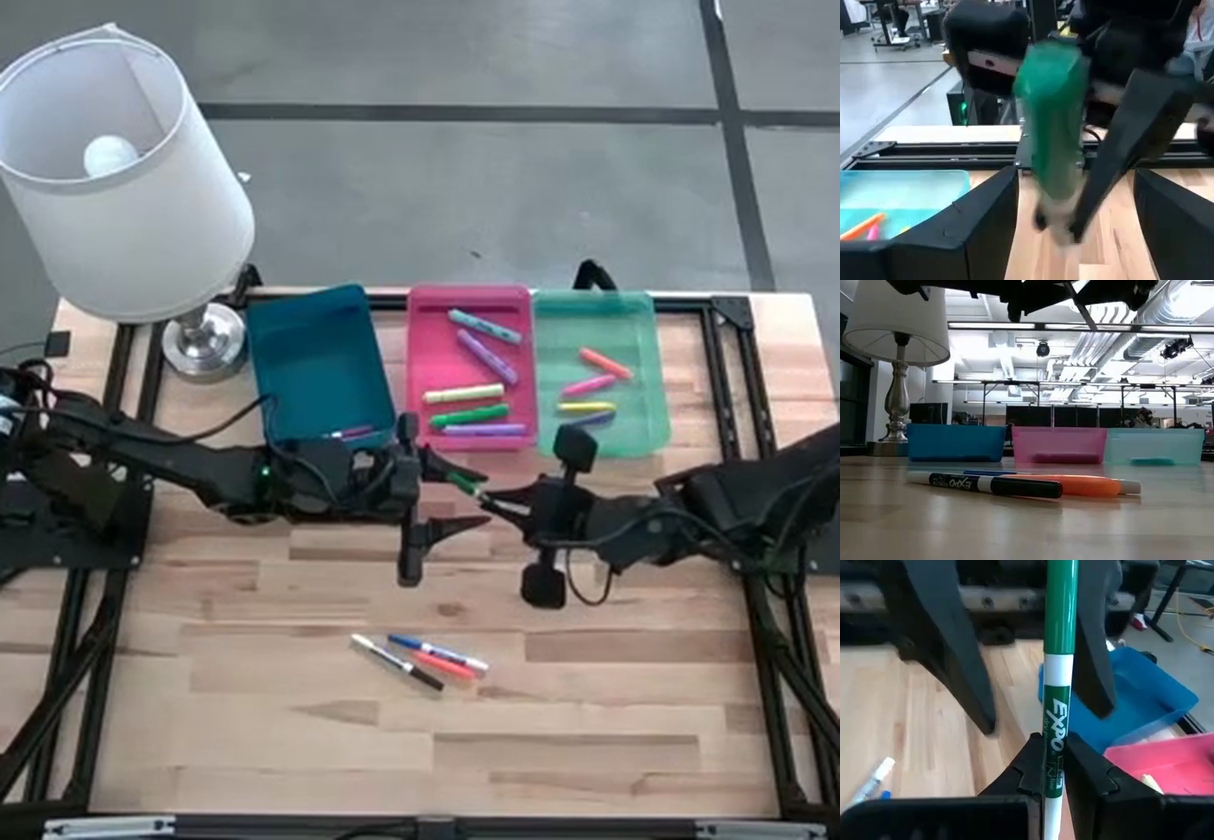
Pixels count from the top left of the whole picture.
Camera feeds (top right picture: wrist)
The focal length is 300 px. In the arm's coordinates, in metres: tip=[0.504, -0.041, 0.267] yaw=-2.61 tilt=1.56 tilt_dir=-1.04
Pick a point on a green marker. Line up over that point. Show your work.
Green marker: at (1051, 119)
Going straight down, the gripper lands at: (1082, 203)
Gap right in the picture ~ -0.011 m
Gap up in the picture ~ -0.001 m
Picture right, in the arm's axes = (cos(yaw), sin(yaw)) = (cos(-2.61), sin(-2.61)) = (-0.862, -0.507)
Picture up, in the arm's axes = (-sin(yaw), cos(yaw)) = (0.507, -0.862)
Move = gap right * picture right + gap up * picture up = -0.011 * (-0.862, -0.507) + (-0.001) * (0.507, -0.862) = (0.009, 0.006) m
Target = tip + move = (0.504, -0.041) + (0.009, 0.006) = (0.513, -0.035) m
Distance to move = sqrt(0.009**2 + 0.006**2) = 0.011 m
Lined up before the move (within 0.02 m)? 0.011 < 0.02, so yes
